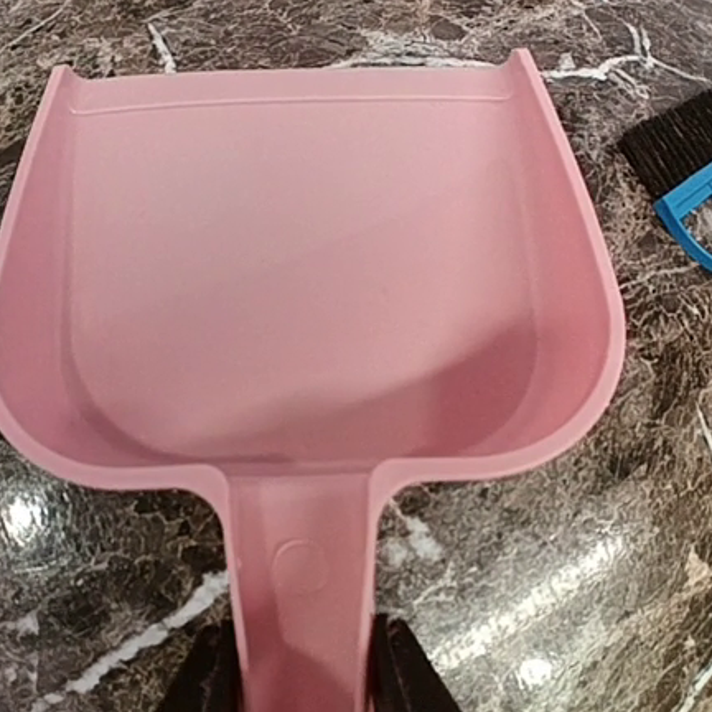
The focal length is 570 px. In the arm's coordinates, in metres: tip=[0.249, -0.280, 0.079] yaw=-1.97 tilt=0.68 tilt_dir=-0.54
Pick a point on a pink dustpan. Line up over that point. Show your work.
Pink dustpan: pixel (290, 297)
Spot straight below the gripper: (305, 647)
Gap right in the picture ≈ 0.001 m
Gap up in the picture ≈ 0.077 m
Picture right, in the arm's axes = (cos(yaw), sin(yaw)) = (cos(-1.97), sin(-1.97)) = (-0.389, -0.921)
Picture up, in the arm's axes = (-sin(yaw), cos(yaw)) = (0.921, -0.389)
Move = gap right · picture right + gap up · picture up = 0.001 · (-0.389, -0.921) + 0.077 · (0.921, -0.389) = (0.071, -0.031) m
Target = tip + move = (0.249, -0.280) + (0.071, -0.031) = (0.320, -0.311) m
Distance to move = √(0.071² + (-0.031)²) = 0.077 m
Lined up before the move (within 0.02 m)? 0.077 ≥ 0.02, so no
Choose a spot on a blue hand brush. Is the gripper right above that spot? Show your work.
Blue hand brush: pixel (693, 152)
Spot straight below the gripper: (305, 647)
Gap right in the picture ≈ 0.189 m
Gap up in the picture ≈ 0.164 m
Picture right, in the arm's axes = (cos(yaw), sin(yaw)) = (cos(-1.97), sin(-1.97)) = (-0.389, -0.921)
Picture up, in the arm's axes = (-sin(yaw), cos(yaw)) = (0.921, -0.389)
Move = gap right · picture right + gap up · picture up = 0.189 · (-0.389, -0.921) + 0.164 · (0.921, -0.389) = (0.078, -0.238) m
Target = tip + move = (0.249, -0.280) + (0.078, -0.238) = (0.327, -0.518) m
Distance to move = √(0.078² + (-0.238)²) = 0.250 m
Lined up (within 0.02 m)? 0.250 ≥ 0.02, so no
